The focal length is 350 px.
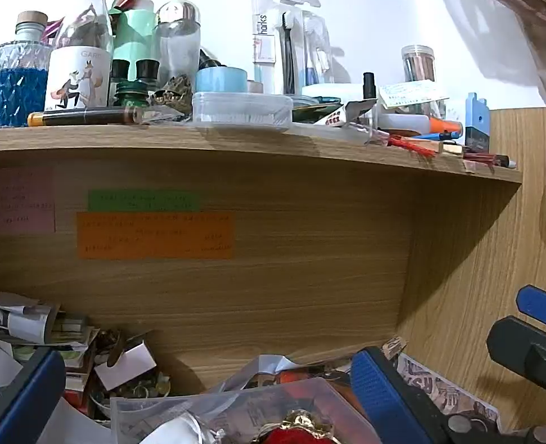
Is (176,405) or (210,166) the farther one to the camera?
(210,166)

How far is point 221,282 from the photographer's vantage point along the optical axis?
463mm

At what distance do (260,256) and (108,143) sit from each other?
12.30 inches

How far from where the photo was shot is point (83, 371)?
1.033 ft

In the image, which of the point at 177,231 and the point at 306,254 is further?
the point at 306,254

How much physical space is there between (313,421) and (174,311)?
24.4 centimetres

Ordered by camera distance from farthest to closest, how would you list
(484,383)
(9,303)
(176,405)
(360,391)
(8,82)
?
(484,383), (176,405), (9,303), (8,82), (360,391)

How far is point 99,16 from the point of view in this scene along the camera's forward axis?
0.220m

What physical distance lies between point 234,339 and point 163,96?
0.360 meters

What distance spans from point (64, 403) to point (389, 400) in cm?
36.3

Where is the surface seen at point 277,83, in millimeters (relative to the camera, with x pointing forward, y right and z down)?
(404, 11, -171)

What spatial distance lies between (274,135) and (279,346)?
1.231ft

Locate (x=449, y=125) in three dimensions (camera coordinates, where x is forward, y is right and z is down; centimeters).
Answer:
(34.2, 20.1, -11.0)

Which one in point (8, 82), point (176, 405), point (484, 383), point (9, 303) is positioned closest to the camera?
point (8, 82)

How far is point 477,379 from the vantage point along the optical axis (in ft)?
1.314

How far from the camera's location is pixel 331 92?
0.330 metres

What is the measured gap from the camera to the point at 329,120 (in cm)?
26.4

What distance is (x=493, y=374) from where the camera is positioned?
375 mm

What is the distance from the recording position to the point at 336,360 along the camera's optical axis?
556 mm

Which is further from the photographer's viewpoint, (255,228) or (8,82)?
(255,228)

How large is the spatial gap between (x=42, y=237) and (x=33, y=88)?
22.9cm

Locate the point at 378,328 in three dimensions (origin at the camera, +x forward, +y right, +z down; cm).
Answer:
(58.1, 19.5, 18.5)

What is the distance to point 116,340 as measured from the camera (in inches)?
14.20
